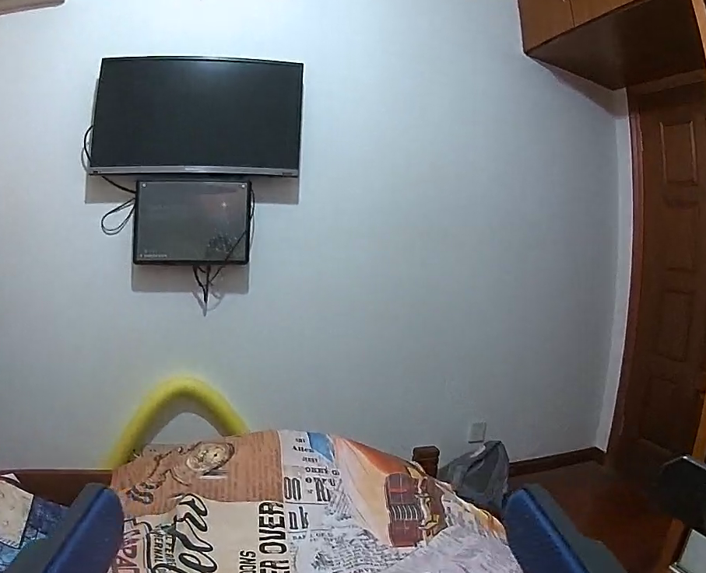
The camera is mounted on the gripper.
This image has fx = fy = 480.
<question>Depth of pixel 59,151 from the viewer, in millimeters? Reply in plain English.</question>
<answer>Measured from the camera, pixel 59,151 is 1426 millimeters away.</answer>
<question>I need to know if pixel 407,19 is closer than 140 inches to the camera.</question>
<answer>Yes.</answer>
